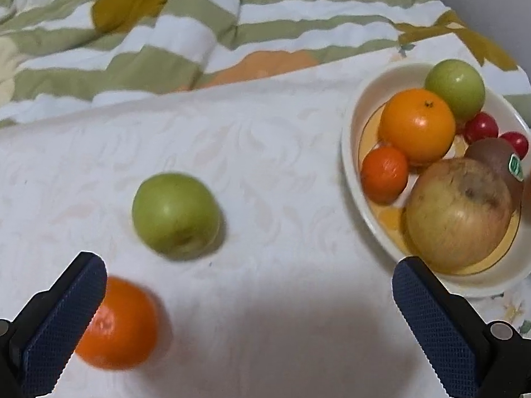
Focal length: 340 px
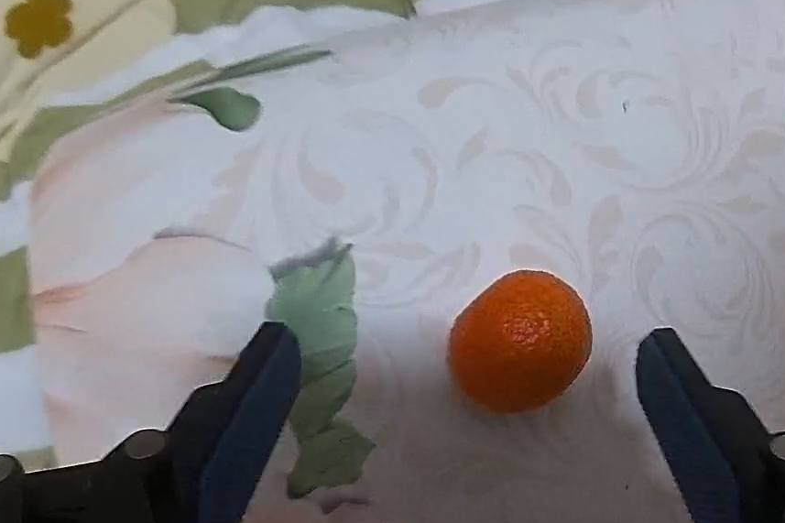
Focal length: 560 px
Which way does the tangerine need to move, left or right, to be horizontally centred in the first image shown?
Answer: Right.
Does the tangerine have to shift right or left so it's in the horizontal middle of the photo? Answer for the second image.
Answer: Left.
